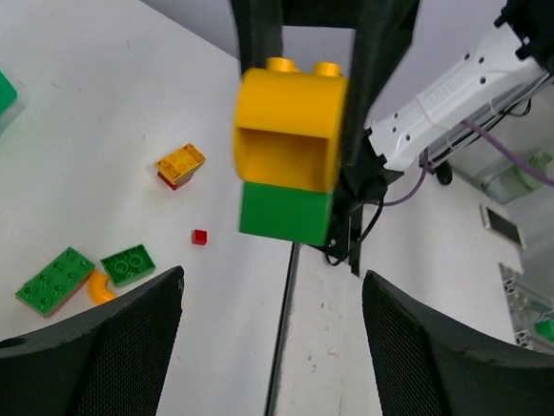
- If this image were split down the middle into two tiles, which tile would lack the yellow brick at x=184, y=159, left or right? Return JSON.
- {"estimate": "right"}
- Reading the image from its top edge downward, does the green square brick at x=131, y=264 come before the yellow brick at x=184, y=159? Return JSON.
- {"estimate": "no"}
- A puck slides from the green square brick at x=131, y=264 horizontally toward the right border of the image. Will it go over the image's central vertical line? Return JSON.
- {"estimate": "yes"}
